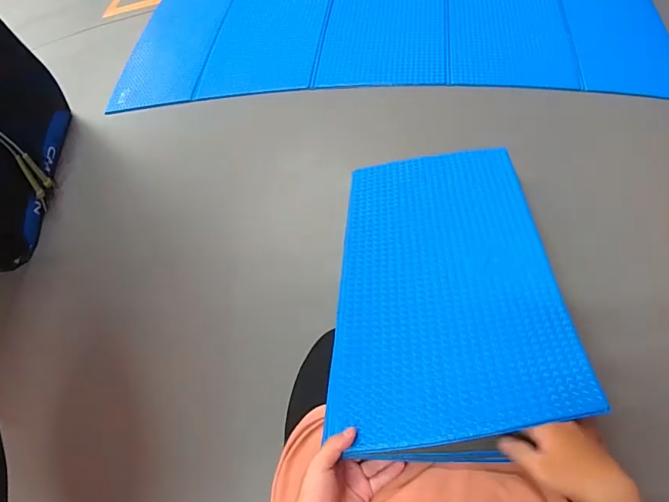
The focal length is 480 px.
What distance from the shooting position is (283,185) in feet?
3.66

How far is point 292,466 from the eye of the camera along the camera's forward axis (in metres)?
0.58

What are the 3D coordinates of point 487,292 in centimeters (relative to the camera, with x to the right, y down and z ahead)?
(22.0, 6.1, 66.0)

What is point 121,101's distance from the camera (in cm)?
130.5

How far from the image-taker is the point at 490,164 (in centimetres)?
88.7

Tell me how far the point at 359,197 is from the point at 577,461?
2.061 ft

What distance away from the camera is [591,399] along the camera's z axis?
0.46 metres

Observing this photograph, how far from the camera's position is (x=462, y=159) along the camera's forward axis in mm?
920

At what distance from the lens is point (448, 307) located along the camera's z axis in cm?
65.6

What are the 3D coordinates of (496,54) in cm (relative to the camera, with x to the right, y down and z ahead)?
(40.6, -52.2, 111.9)

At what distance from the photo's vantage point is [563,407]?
0.46 m

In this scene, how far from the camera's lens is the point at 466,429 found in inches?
19.07

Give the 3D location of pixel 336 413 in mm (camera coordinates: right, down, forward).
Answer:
(-3, 193, 546)
